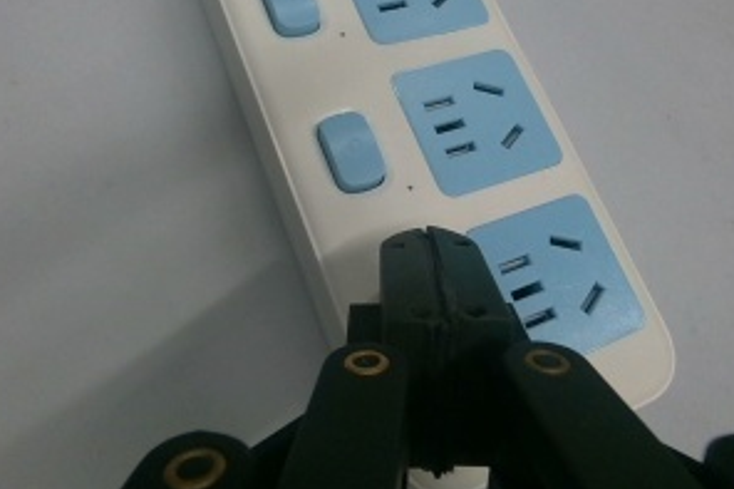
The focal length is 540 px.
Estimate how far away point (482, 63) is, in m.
0.138
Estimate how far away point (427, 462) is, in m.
0.078
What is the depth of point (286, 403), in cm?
13.1
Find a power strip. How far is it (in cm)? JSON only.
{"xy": [407, 130], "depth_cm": 12.9}
